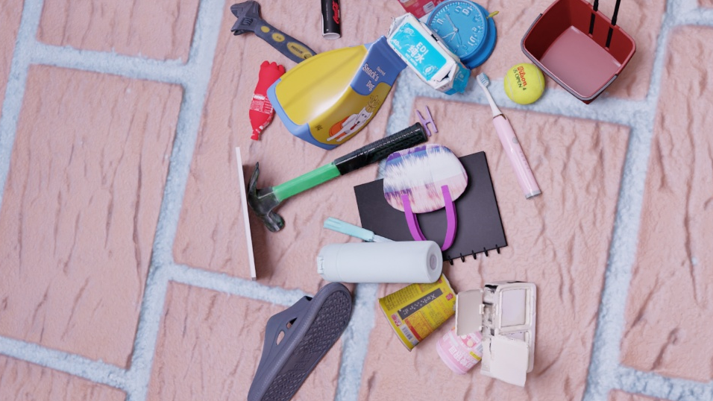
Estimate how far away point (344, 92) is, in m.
1.060
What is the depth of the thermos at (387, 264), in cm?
109.1
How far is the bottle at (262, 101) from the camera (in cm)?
120.9
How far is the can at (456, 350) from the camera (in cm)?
107.6
